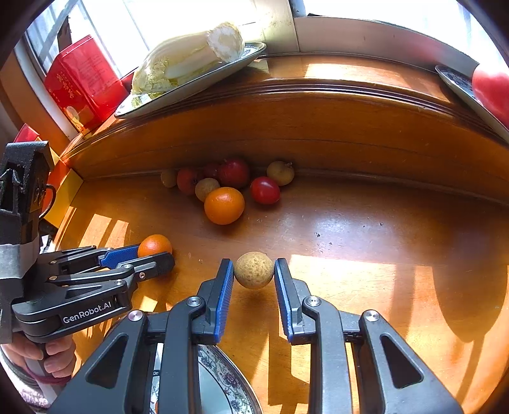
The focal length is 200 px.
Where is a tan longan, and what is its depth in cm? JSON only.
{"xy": [254, 270], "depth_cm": 11.2}
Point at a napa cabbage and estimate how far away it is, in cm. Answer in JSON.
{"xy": [187, 60], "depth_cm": 10.7}
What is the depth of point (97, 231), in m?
0.240
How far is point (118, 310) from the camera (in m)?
0.081
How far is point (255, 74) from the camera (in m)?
0.144
